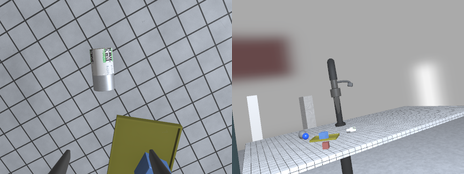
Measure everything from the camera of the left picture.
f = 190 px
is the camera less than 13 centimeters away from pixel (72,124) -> no
